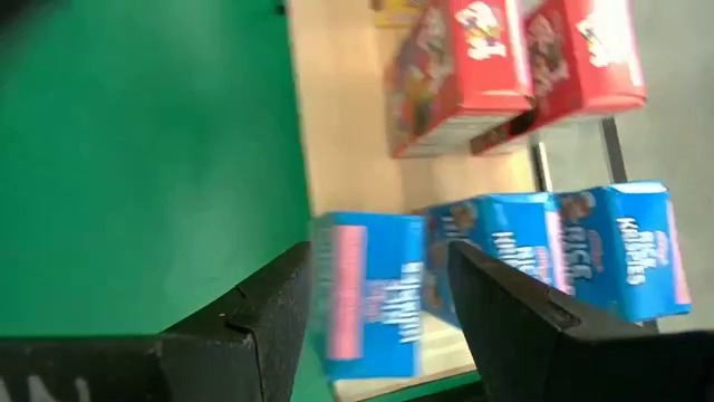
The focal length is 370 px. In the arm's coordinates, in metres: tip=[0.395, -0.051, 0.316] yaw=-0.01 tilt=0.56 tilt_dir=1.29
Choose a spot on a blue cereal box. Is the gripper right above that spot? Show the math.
Blue cereal box: pixel (368, 245)
Going straight down, the gripper lands at: (359, 261)
Offset right in the image ≈ 0.004 m
Offset up in the image ≈ 0.007 m
Image right, in the arm's axes = (cos(yaw), sin(yaw)) = (cos(-0.01), sin(-0.01)) = (1.000, -0.010)
Image up, in the arm's axes = (-sin(yaw), cos(yaw)) = (0.010, 1.000)
Move = offset right * image right + offset up * image up = 0.004 * (1.000, -0.010) + 0.007 * (0.010, 1.000) = (0.004, 0.007) m
New position = tip + move = (0.395, -0.051) + (0.004, 0.007) = (0.399, -0.044) m
Length of the move = sqrt(0.004^2 + 0.007^2) = 0.008 m
Lined up (within 0.02 m)? 0.008 < 0.02, so yes
